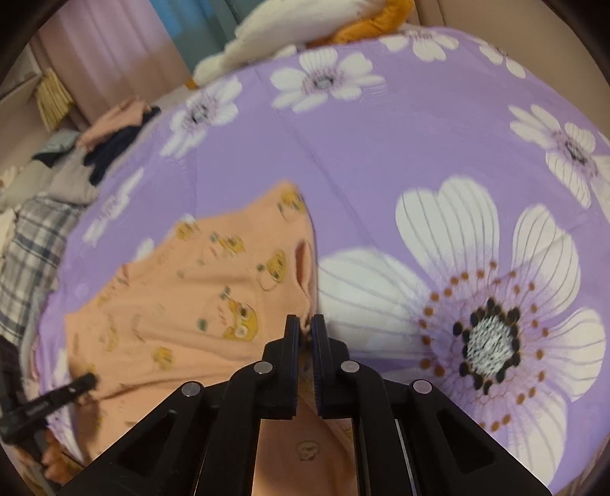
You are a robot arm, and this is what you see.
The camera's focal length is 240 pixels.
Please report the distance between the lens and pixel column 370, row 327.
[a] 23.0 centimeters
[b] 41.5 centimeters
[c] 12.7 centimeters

[c]

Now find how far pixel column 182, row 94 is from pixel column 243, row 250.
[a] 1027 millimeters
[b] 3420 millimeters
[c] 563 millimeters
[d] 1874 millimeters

[a]

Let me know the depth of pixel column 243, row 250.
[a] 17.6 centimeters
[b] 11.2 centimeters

[a]

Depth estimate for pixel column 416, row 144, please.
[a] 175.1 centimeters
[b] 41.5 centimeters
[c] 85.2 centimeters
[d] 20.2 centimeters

[d]

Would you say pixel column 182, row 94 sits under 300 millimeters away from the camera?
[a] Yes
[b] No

[b]

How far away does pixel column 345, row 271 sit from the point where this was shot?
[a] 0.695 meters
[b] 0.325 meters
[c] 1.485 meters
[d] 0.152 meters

[d]

